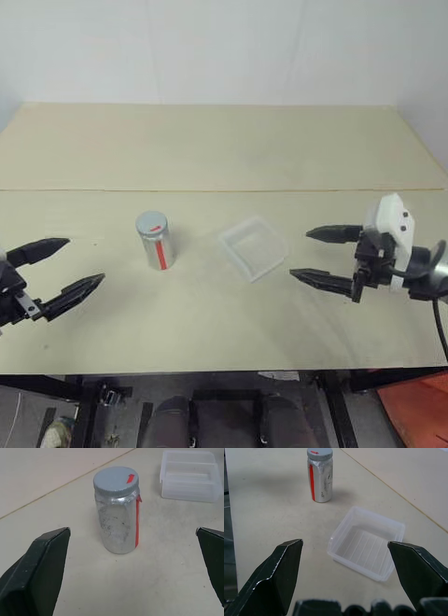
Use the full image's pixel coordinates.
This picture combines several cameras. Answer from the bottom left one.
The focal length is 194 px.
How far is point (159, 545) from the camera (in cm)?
26.5
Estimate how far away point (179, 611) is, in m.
0.201
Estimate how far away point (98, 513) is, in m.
0.226
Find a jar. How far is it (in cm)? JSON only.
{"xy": [116, 515], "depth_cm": 21.4}
